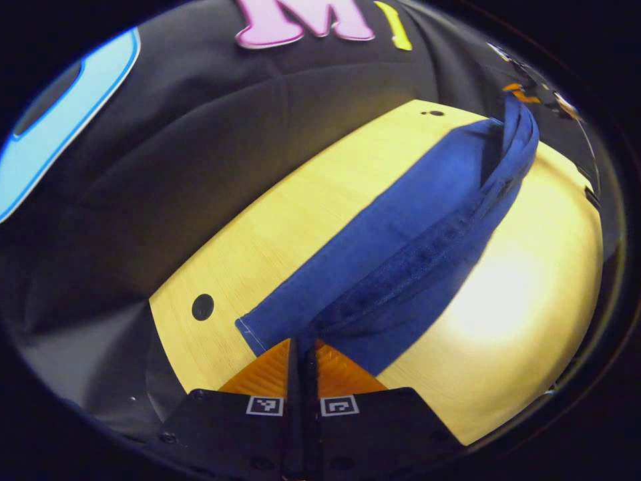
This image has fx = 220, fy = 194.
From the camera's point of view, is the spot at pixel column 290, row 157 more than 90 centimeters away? no
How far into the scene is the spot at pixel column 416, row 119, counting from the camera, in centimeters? about 51.6 centimeters
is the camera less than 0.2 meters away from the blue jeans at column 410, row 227 no
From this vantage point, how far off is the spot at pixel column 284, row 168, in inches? about 16.7 inches
